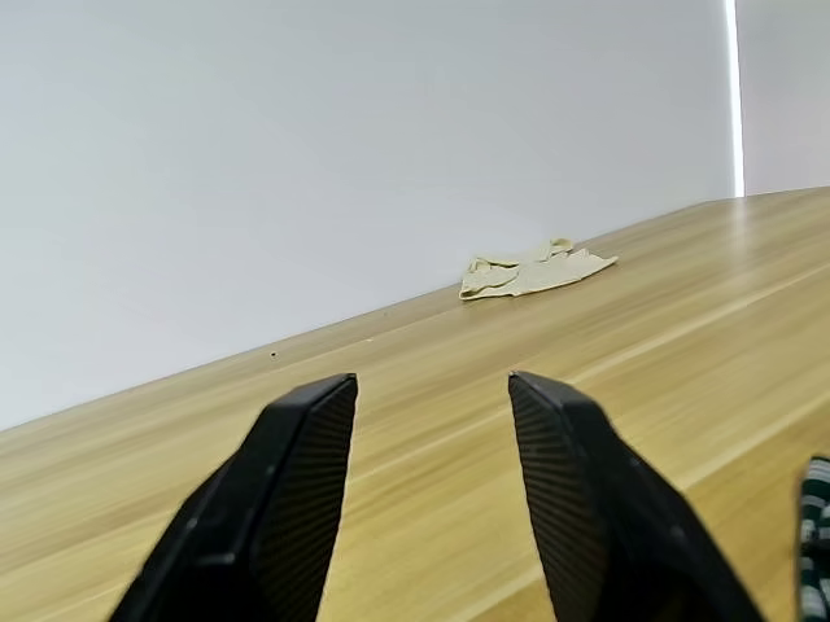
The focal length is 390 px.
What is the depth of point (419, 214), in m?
0.632
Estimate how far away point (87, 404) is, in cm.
56.0
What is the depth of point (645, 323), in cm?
37.6
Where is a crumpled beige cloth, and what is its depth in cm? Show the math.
Location: (532, 272)
Endpoints: (461, 285), (594, 254)
Span in pixels = sqrt((594 - 461)^2 + (285 - 254)^2) = 137 px
Actual span: about 21.5 cm
Depth = focal length * actual span / span in pixels = 390 * 21.5 / 137 = 61.2 cm
